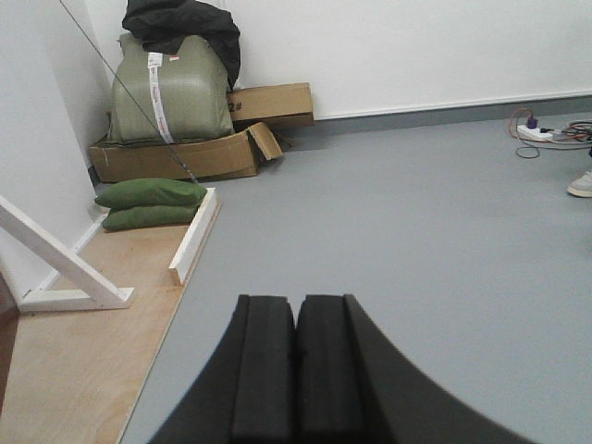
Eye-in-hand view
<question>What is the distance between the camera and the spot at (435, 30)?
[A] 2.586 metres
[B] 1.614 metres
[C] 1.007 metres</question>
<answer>A</answer>
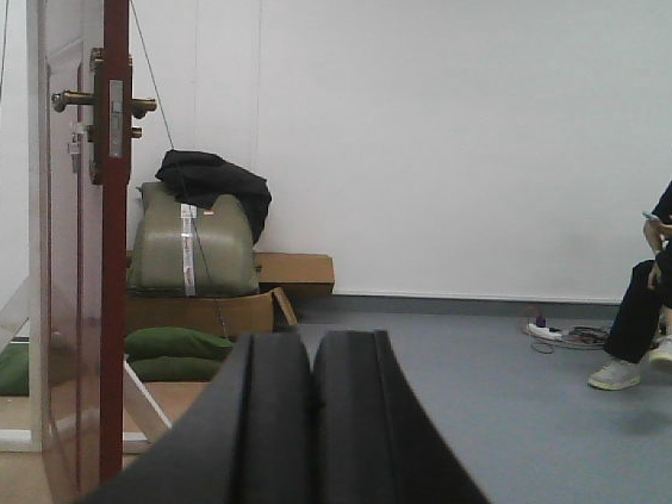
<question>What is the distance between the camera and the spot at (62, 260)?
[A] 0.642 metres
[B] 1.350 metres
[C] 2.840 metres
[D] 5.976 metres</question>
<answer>B</answer>
